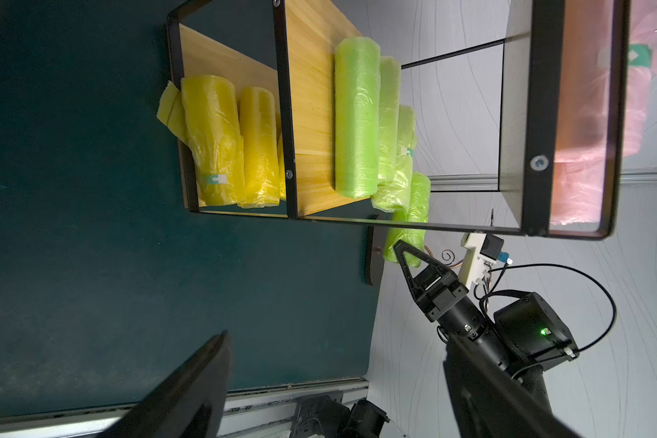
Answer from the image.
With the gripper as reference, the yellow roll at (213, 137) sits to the left.
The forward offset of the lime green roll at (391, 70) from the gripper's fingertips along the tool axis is twenty-five centimetres.
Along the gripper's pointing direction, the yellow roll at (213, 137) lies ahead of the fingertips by twenty centimetres.
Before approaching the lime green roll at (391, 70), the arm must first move six centimetres to the right and ten centimetres up.
